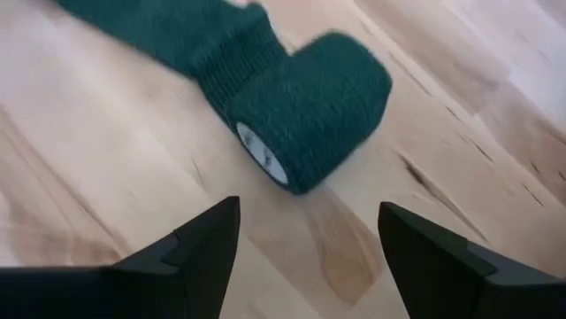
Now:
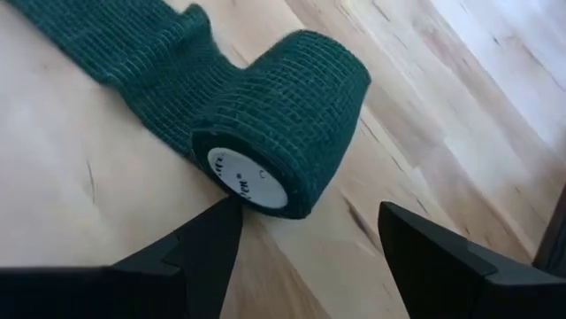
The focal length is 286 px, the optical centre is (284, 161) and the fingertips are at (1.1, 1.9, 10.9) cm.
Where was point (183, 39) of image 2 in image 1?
[243, 30]
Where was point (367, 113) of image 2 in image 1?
[414, 67]
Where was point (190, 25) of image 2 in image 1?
[250, 18]
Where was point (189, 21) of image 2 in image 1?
[249, 15]
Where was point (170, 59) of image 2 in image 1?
[233, 46]
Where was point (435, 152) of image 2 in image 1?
[498, 94]
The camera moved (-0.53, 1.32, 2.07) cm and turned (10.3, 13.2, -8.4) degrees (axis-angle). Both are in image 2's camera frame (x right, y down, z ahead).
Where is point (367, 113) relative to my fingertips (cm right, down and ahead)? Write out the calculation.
Same point in image 1: (414, 67)
Lens distortion: small
Corrected for the turn = (414, 67) rotated by (-10.3, -13.2, 8.4) degrees = (345, 139)
Disparity in y = 139 - 113 = 26 px
Pixels from centre = 139 - 161 = -22 px
Depth = (focal length * move down - pixels from centre * move ahead) / disparity = (286 * 1.32 - (-22) * 2.07) / 26 = (377.52 - (-45.54)) / 26 = 423.06 / 26 = 16.3 cm
Right of the camera = (x - centre x) * depth / focal length = (367 - 284) * 16.3 / 286 = 4.7 cm
Down from the camera = (y - centre y) * depth / focal length = (113 - 161) * 16.3 / 286 = -2.7 cm
From the fingertips = (right, down, depth) - fingertips = (4.7, -2.7, 16.3) - (1.1, 1.9, 10.9) = (3.6, -4.6, 5.4) cm
Is that point where the fingertips would close? no
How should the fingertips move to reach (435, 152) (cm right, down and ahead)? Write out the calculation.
Same point in image 1: (498, 94)
Lens distortion: small
Corrected for the turn = (498, 94) rotated by (-10.3, -13.2, 8.4) degrees = (410, 175)
Disparity in x = 410 - 435 = -25 px
Pixels from centre = 410 - 284 = 126 px
Depth = (focal length * move right - pixels from centre * move ahead) / disparity = (286 * (-0.53) - 126 * 2.07) / (-25) = (-151.58 - 260.82) / (-25) = -412.4 / (-25) = 16.5 cm
Right of the camera = (x - centre x) * depth / focal length = (435 - 284) * 16.5 / 286 = 8.7 cm
Down from the camera = (y - centre y) * depth / focal length = (152 - 161) * 16.5 / 286 = -0.5 cm
From the fingertips = (right, down, depth) - fingertips = (8.7, -0.5, 16.5) - (1.1, 1.9, 10.9) = (7.6, -2.4, 5.6) cm
Is that point where the fingertips would close? no
